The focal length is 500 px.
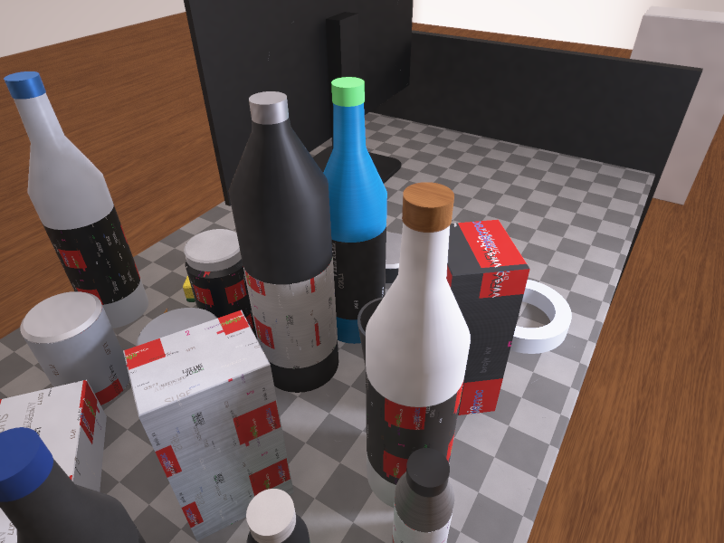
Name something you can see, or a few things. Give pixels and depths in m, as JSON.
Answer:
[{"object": "monitor", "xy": [295, 65], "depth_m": 0.729}, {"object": "box", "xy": [211, 418], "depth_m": 0.358}, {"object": "jar", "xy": [218, 274], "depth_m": 0.534}, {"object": "bottle", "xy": [414, 347], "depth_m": 0.333}]

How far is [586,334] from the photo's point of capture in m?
0.623

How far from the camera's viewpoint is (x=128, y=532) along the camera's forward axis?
306mm

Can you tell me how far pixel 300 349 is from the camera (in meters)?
0.516

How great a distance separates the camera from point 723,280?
5.817 feet

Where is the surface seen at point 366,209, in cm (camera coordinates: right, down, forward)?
(0.5, -6.2, 50.3)

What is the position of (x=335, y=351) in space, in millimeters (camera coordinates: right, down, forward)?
(-30, 89, 562)

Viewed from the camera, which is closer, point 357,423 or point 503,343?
point 503,343

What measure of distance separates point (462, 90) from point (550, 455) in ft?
2.626

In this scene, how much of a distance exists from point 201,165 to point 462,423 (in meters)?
2.304

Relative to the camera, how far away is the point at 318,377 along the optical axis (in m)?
0.553

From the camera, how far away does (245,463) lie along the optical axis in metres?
0.406

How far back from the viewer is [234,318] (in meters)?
0.394

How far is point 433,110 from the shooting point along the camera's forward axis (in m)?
1.124

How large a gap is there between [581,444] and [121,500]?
3.739ft

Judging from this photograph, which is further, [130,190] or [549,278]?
[130,190]

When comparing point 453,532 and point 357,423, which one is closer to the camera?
point 453,532

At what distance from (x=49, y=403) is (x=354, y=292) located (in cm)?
31.6
